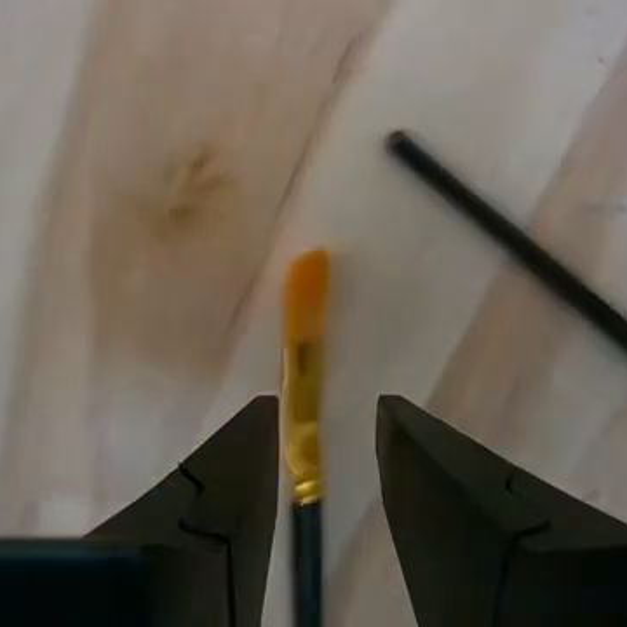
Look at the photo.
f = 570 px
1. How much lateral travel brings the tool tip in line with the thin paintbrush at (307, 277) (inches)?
left 0.2
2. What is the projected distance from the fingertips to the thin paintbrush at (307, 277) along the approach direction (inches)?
0.3
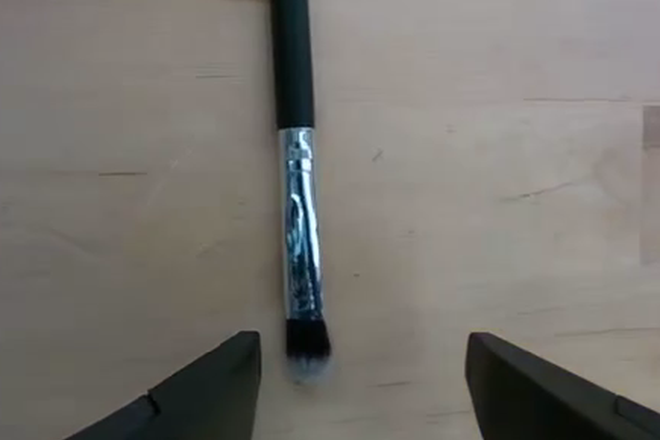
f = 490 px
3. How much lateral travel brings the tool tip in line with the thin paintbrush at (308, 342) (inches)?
left 0.5
